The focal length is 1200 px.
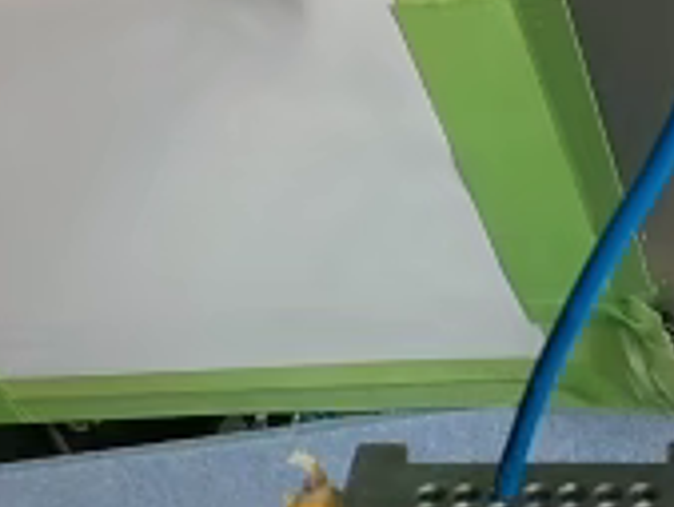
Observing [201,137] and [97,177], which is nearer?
[201,137]

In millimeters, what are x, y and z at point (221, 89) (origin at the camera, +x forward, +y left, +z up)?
(352, 32, 45)

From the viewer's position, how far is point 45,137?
0.397 metres

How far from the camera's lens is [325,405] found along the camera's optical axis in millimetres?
447

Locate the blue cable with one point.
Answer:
(652, 177)

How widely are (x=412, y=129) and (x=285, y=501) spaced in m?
0.191

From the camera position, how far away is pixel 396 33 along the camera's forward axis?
31.4 cm

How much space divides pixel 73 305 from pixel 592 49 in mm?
235

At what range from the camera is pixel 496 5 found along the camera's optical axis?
0.298 metres

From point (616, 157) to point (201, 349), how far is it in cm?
19.1

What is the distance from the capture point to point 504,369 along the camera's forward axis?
40.0 cm

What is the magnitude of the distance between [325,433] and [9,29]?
17.4 centimetres

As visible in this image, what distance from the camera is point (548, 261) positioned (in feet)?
1.149

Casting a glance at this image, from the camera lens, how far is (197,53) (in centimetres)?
34.7

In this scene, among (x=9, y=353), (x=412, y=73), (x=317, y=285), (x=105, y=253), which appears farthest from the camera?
(x=9, y=353)

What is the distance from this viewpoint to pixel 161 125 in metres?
0.372

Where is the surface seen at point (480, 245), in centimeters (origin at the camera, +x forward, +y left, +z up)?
(35.8, -4.3, 0.3)

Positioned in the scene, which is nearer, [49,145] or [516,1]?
[516,1]
